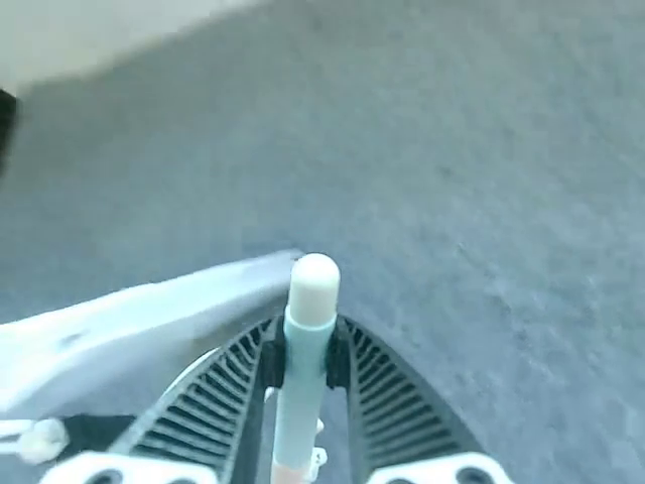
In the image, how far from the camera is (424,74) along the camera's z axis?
0.335 metres

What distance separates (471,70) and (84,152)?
0.442 meters

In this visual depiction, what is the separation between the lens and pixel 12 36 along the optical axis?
549mm

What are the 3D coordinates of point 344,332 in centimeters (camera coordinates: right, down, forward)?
(0.3, 2.4, 12.1)

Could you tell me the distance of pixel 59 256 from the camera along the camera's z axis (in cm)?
48.1

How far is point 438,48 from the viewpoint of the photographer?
0.336m

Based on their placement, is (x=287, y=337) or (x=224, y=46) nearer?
(x=287, y=337)

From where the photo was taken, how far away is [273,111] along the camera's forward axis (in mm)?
399

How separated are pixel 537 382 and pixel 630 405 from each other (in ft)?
0.133

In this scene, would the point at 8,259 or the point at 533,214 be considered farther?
the point at 8,259

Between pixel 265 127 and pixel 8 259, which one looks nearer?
pixel 265 127

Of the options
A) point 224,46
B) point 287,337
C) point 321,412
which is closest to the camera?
point 287,337

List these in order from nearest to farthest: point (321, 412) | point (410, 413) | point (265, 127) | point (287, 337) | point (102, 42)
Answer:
point (410, 413)
point (287, 337)
point (321, 412)
point (265, 127)
point (102, 42)

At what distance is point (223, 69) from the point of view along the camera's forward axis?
0.457 m

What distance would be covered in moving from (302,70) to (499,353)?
0.285m

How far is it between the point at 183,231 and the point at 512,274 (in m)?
0.276

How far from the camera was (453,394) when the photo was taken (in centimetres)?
25.0

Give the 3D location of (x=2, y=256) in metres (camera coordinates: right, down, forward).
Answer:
(-0.394, 0.017, 0.541)

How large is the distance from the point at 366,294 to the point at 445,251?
5.8 cm

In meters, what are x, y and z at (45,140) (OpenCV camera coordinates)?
(-0.374, -0.132, 0.592)

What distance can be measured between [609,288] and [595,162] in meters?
0.073

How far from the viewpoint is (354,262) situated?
30.8cm

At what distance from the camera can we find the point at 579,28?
0.289m
